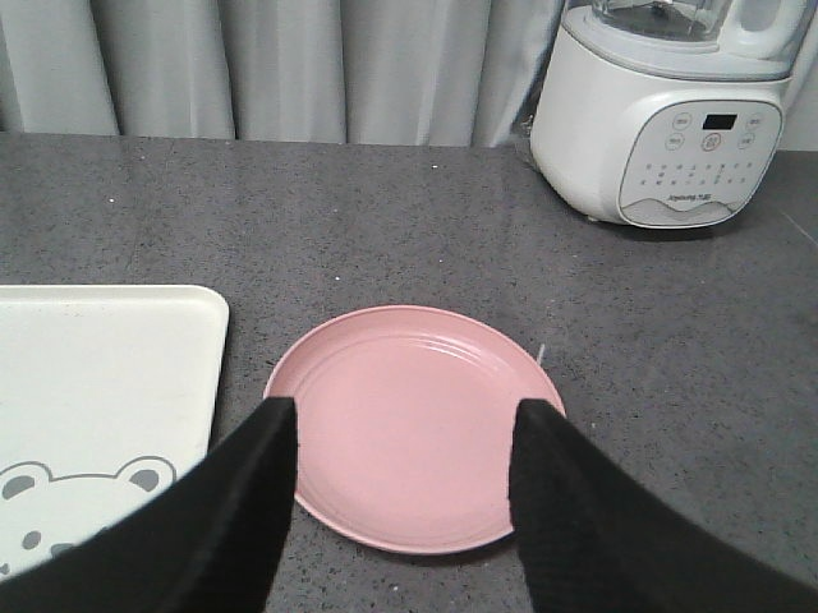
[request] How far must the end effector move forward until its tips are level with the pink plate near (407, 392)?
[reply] 0.290 m
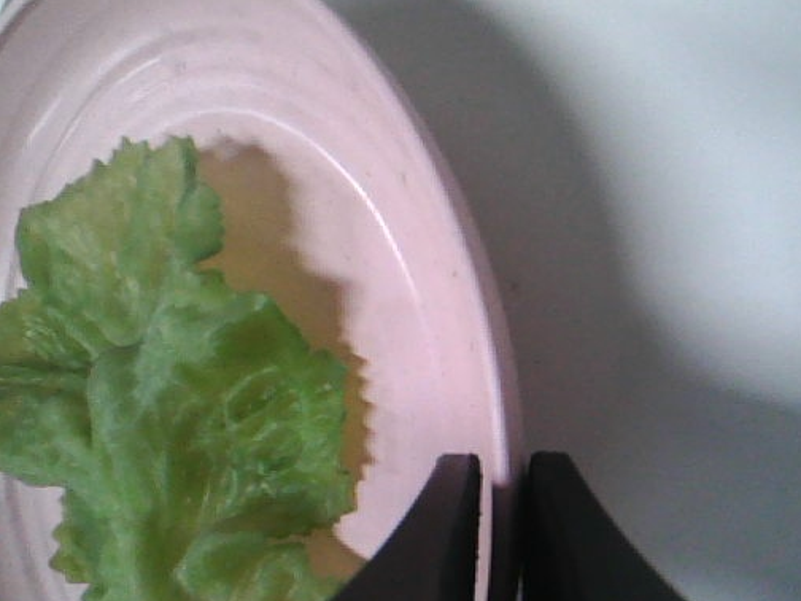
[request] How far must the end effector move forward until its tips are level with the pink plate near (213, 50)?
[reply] 0.076 m
